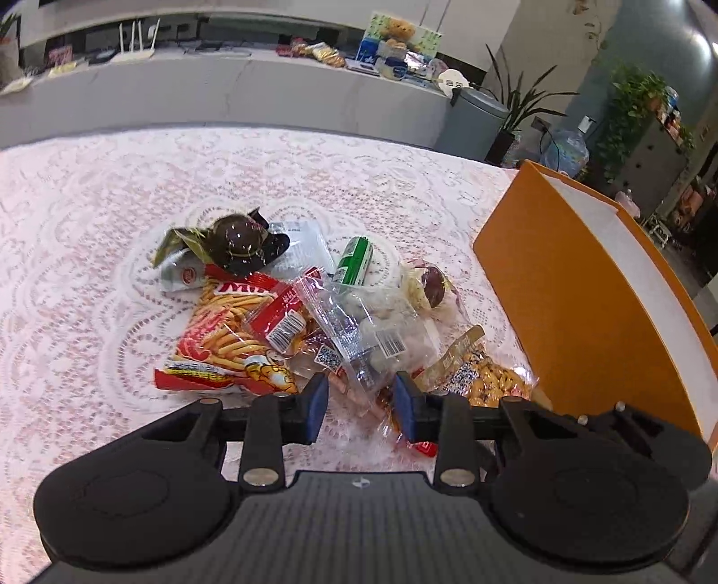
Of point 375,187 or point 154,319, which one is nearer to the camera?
point 154,319

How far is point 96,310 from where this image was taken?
0.176 m

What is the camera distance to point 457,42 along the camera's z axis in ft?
4.134

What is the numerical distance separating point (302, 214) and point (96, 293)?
0.625ft

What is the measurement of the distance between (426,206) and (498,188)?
191mm

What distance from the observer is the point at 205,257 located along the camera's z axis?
181mm

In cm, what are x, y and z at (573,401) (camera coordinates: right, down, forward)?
(16.3, 7.9, 21.2)

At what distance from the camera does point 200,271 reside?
8.28 inches

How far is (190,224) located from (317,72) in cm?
118.0

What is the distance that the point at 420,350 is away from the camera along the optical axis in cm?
19.9

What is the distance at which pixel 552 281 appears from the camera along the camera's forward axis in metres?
0.238

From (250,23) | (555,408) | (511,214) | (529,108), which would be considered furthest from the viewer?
(529,108)

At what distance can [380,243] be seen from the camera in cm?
30.0

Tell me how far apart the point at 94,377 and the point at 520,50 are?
2087 millimetres

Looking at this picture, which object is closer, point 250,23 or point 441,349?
point 441,349

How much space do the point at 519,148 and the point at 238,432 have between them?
2264 mm

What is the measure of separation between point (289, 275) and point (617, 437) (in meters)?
0.241

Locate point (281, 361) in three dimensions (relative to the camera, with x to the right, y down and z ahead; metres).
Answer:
(-0.041, 0.032, 0.166)

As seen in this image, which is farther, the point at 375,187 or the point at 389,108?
the point at 389,108

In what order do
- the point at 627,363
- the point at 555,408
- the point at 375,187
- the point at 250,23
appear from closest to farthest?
the point at 627,363 → the point at 555,408 → the point at 375,187 → the point at 250,23

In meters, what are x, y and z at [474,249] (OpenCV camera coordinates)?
(0.118, -0.052, 0.335)

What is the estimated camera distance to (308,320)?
18.9cm

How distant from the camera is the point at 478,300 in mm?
289
